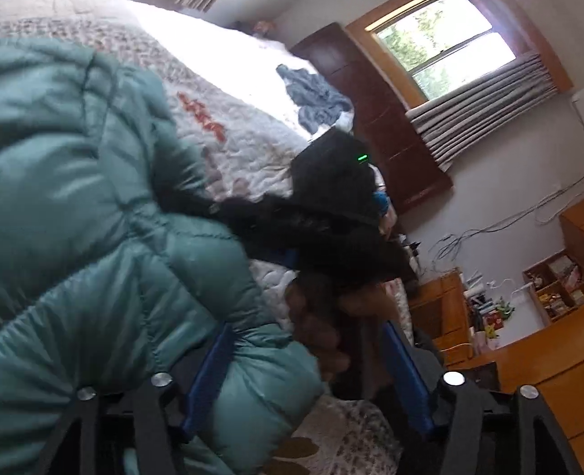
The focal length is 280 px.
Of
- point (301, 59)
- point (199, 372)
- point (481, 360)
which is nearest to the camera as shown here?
point (199, 372)

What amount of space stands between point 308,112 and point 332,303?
161.3cm

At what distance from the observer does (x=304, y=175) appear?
228 mm

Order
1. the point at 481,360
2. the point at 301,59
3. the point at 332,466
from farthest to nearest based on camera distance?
the point at 301,59 → the point at 481,360 → the point at 332,466

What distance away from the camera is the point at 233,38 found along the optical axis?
140.4 centimetres

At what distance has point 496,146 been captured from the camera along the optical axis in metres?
1.776

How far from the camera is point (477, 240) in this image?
6.920ft

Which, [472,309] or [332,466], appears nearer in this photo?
[332,466]

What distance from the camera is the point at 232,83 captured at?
115.3cm

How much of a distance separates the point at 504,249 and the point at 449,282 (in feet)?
2.117

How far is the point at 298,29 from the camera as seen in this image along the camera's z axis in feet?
6.905

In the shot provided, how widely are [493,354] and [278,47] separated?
267.4 centimetres

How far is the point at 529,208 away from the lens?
1.772 meters

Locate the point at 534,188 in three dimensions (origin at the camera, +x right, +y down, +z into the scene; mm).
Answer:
(2090, -465, 1692)

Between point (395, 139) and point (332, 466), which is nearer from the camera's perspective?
point (332, 466)

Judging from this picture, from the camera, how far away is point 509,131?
167.3 cm

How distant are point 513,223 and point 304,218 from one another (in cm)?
260.3

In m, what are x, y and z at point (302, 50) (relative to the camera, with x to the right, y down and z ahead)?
(0.070, -1.680, 2.085)

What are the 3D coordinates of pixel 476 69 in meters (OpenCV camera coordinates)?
(1.558, -1.490, 1.672)

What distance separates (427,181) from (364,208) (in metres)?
2.215

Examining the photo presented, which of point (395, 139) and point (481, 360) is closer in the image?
point (481, 360)

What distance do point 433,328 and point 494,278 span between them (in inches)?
37.95

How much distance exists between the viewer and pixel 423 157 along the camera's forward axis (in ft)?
6.671
